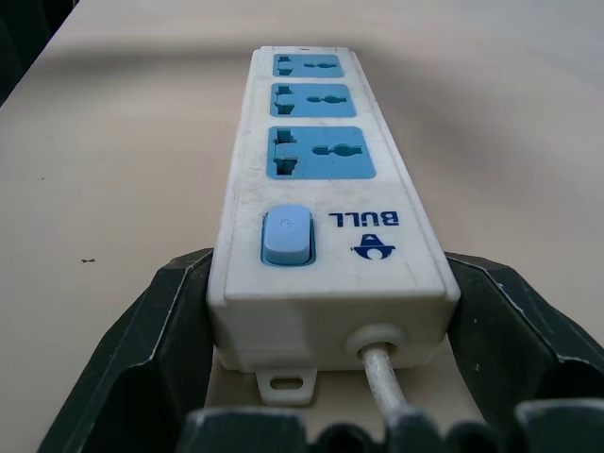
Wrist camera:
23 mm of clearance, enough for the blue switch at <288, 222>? Yep
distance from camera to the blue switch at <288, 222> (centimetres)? 8.5
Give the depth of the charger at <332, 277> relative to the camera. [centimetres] 7.8
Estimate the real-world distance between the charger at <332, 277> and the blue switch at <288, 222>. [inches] 0.7
